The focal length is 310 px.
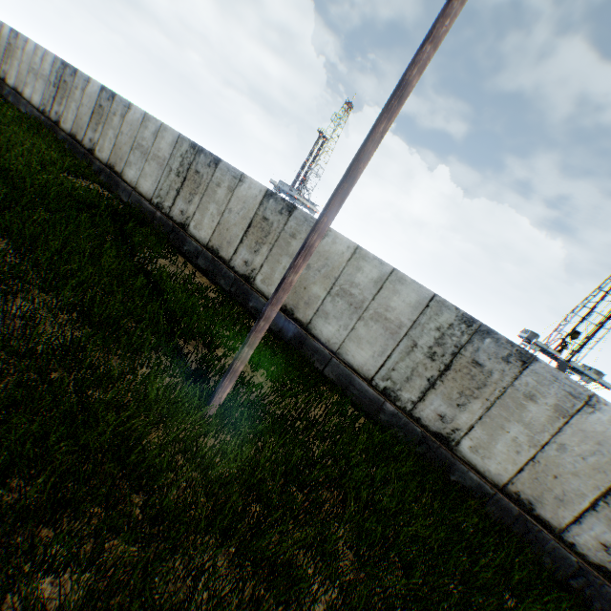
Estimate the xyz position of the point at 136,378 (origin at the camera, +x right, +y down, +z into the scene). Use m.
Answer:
(-2.48, 1.07, 4.47)

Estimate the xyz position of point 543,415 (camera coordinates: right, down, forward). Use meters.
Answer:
(5.18, 2.40, 6.64)

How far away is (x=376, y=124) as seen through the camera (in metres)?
3.95

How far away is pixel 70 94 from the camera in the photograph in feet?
49.8

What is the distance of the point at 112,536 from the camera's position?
3.07 m

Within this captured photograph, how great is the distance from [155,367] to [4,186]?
722 centimetres

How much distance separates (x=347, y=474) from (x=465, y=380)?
3.70 m

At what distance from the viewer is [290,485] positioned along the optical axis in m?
4.70

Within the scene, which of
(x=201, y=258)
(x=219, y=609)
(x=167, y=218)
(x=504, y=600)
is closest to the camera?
(x=219, y=609)

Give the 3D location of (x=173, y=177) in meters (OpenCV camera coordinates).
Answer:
(-5.13, -4.98, 11.84)

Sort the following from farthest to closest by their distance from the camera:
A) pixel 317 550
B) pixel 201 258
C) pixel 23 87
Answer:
pixel 23 87
pixel 201 258
pixel 317 550

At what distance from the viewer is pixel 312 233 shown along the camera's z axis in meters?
4.32

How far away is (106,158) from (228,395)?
1392 cm

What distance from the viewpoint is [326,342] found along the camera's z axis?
29.3 ft

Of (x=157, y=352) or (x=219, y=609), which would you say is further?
(x=157, y=352)

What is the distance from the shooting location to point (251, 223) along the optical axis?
400 inches

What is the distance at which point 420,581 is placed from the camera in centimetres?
434

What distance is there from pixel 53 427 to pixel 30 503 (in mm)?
926

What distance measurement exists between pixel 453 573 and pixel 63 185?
1412cm

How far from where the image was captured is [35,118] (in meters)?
16.1

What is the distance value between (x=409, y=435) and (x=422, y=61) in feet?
24.5

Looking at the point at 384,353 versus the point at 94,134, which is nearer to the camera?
the point at 384,353

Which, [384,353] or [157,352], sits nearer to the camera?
[157,352]
